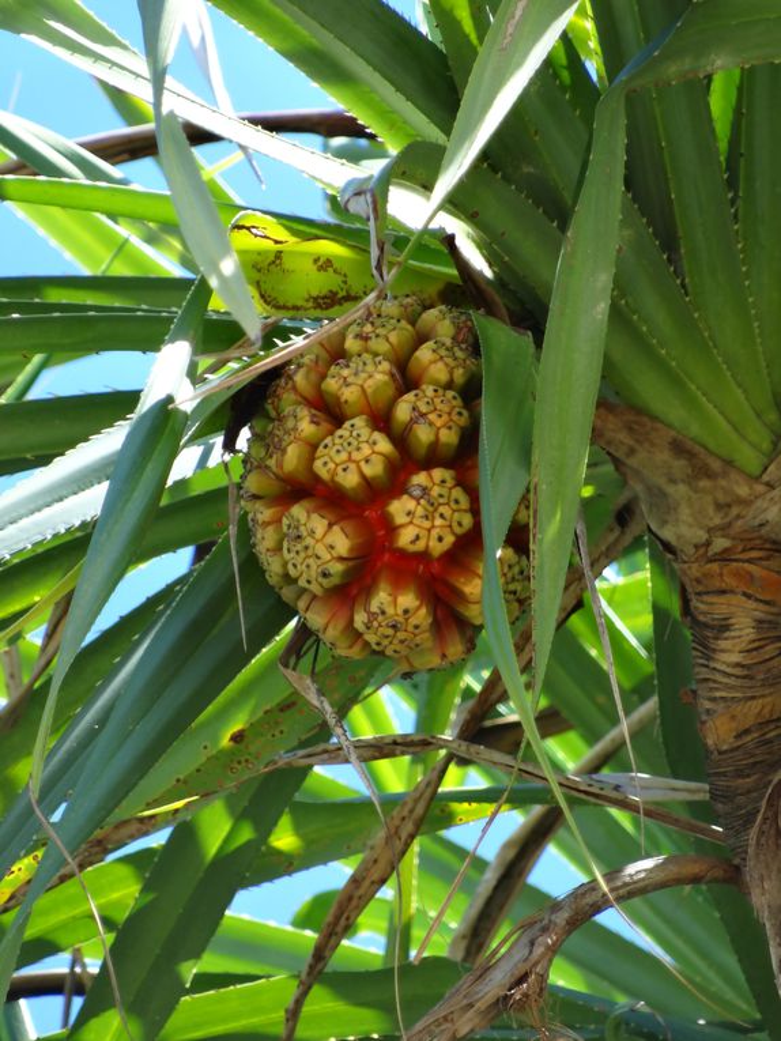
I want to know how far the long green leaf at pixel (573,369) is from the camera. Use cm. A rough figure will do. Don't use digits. One hundred twenty-two centimetres
